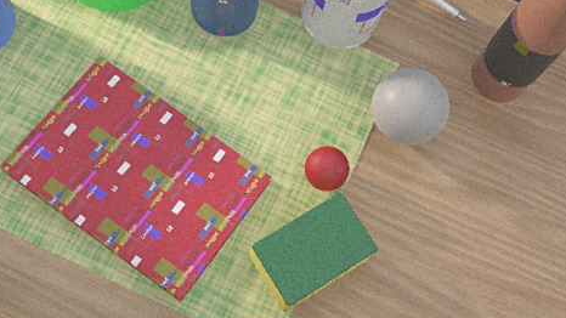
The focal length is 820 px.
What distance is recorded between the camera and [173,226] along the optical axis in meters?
0.74

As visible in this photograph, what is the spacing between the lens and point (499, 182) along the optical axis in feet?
2.67

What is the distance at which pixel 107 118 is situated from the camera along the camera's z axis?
2.526 ft

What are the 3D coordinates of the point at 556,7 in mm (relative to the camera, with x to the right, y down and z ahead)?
(233, -128, 685)

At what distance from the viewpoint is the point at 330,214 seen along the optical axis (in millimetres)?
740

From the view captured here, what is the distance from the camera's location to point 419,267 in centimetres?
77.7

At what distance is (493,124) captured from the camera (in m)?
0.83

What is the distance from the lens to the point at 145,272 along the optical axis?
730mm

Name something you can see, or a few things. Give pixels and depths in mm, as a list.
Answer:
- sponge (312, 251): 728 mm
- bottle (542, 26): 703 mm

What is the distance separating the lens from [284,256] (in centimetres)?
72.3

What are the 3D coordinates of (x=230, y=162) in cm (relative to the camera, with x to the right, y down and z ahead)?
(-4.9, 0.3, 77.0)
